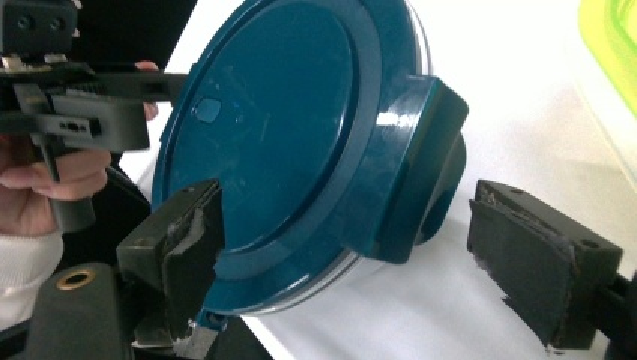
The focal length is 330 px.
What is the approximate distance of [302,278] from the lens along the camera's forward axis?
0.097 meters

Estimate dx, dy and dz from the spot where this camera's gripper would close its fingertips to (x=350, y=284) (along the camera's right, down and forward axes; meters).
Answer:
(0.008, 0.046, 0.050)

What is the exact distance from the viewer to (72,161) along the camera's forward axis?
0.656ft

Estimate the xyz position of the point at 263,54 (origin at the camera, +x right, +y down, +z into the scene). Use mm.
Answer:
(-23, -54, 140)

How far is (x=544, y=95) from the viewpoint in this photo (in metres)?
0.131

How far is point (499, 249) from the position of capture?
8.2 cm

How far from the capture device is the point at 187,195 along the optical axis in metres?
0.086

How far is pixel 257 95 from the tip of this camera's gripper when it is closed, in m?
0.058

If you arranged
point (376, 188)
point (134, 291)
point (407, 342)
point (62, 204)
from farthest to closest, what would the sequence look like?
point (62, 204), point (407, 342), point (376, 188), point (134, 291)

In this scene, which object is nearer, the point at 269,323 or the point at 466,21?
the point at 466,21

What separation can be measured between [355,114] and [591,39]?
0.200ft

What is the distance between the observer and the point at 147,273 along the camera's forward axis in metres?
0.064

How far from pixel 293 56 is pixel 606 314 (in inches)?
4.60

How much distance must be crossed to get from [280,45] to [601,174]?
12.8 cm

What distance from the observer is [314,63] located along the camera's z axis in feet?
0.385

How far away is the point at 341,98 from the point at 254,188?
4.6 cm

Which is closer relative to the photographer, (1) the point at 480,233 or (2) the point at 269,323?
(1) the point at 480,233

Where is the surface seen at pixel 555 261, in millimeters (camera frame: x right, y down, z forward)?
(47, 16, 64)

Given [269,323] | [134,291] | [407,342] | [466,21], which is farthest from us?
[269,323]

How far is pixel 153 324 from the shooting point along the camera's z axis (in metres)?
0.067

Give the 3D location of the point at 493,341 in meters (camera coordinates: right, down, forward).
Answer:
(0.065, 0.060, 0.119)

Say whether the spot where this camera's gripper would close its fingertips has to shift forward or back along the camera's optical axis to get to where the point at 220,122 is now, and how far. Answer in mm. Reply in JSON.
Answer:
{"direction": "forward", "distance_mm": 36}

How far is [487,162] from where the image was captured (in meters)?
0.138

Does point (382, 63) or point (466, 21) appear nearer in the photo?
point (382, 63)

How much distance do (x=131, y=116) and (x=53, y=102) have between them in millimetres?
38

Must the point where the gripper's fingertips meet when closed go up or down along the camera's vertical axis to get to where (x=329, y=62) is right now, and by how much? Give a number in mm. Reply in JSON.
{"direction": "up", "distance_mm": 47}

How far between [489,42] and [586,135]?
61 mm
